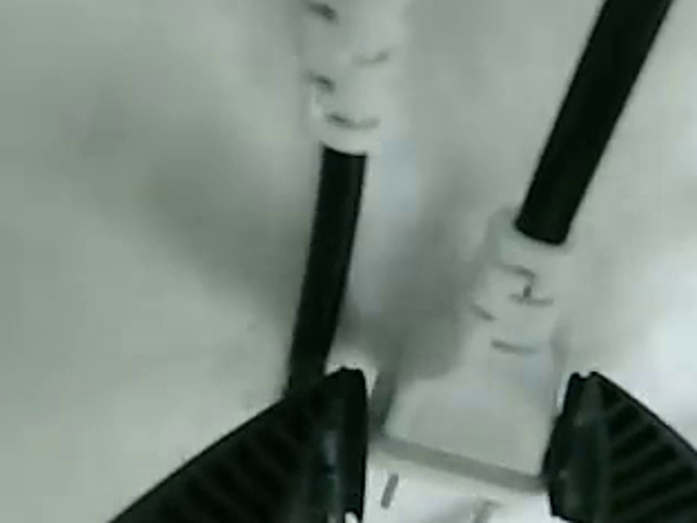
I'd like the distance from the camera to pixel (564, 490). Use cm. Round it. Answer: Roughly 11 cm from the viewpoint.
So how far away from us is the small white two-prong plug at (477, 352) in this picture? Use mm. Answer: I'd estimate 115 mm.
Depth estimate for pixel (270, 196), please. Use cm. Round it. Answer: Around 12 cm.
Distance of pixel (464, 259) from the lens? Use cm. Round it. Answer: Maybe 12 cm.
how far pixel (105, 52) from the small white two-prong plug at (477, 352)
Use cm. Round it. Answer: That's roughly 5 cm.
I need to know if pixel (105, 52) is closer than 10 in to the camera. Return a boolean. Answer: True
